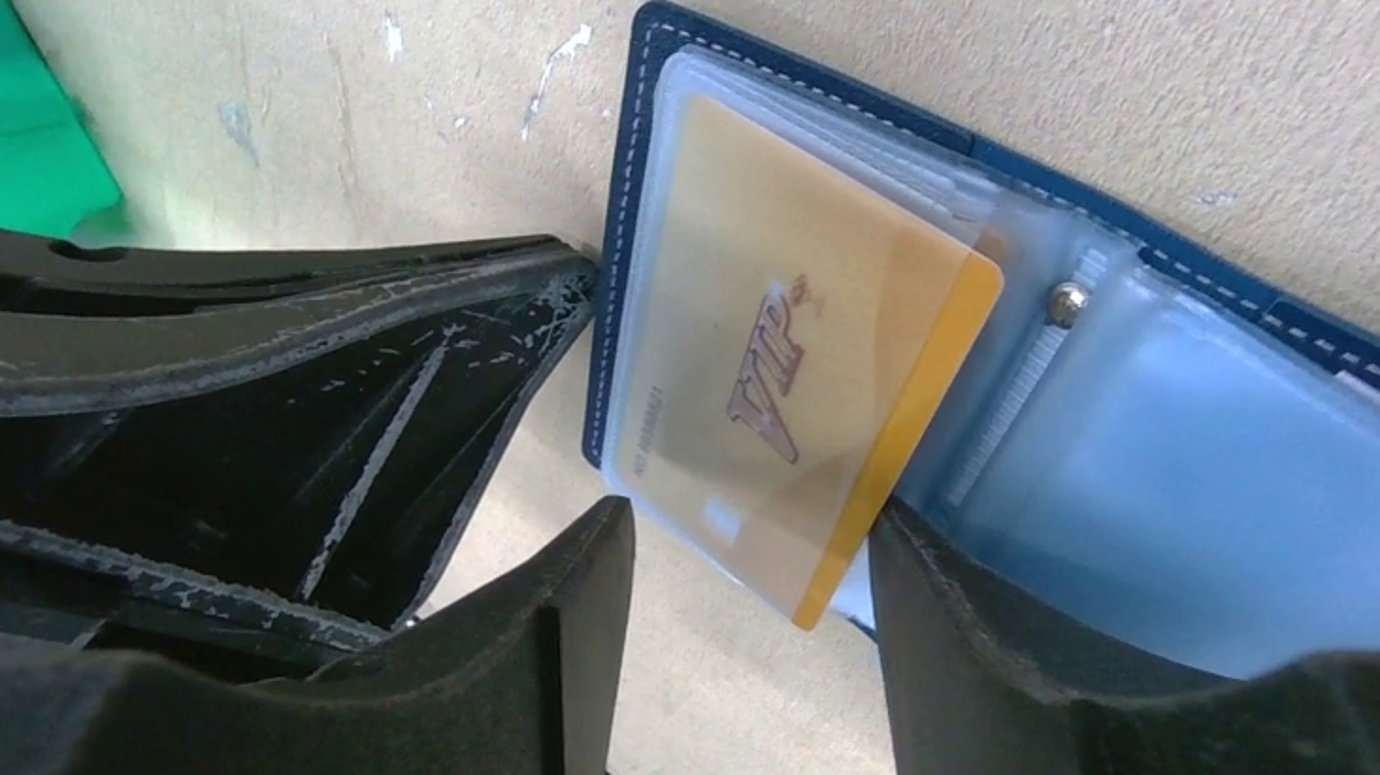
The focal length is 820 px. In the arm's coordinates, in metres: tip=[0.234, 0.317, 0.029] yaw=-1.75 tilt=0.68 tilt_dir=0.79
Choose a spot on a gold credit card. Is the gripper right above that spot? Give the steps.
Gold credit card: pixel (817, 304)
Spot straight below the gripper: (756, 503)
Gap right in the image ≈ 0.012 m
Gap up in the image ≈ 0.043 m
Image right, in the arm's axes = (cos(yaw), sin(yaw)) = (cos(-1.75), sin(-1.75)) = (-0.178, -0.984)
Image up, in the arm's axes = (-sin(yaw), cos(yaw)) = (0.984, -0.178)
Move = gap right * image right + gap up * image up = 0.012 * (-0.178, -0.984) + 0.043 * (0.984, -0.178) = (0.040, -0.019) m
New position = tip + move = (0.234, 0.317) + (0.040, -0.019) = (0.274, 0.298) m
Length of the move = sqrt(0.040^2 + (-0.019)^2) = 0.044 m
Lined up (within 0.02 m)? 0.044 >= 0.02, so no
